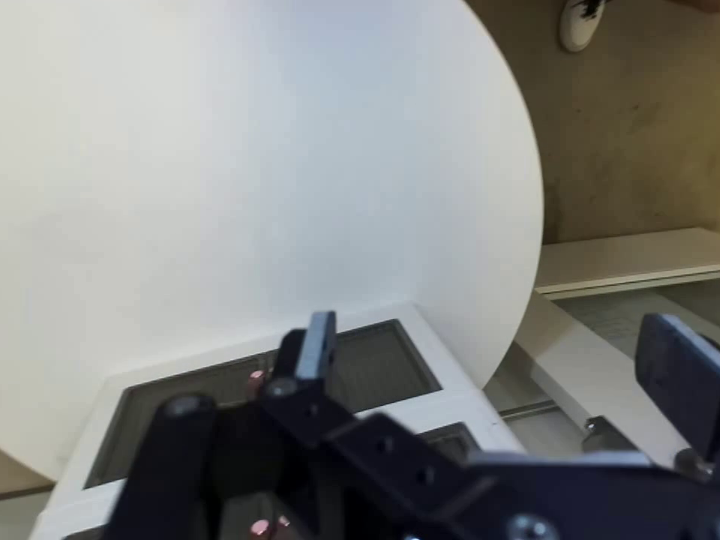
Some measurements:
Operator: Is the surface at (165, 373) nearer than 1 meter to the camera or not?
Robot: yes
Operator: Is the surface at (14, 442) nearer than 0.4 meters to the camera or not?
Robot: no
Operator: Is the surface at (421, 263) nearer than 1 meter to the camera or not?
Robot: yes
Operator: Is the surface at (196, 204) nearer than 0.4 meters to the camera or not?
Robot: no
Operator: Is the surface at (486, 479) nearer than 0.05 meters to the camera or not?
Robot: no
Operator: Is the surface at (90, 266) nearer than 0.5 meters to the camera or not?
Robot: no
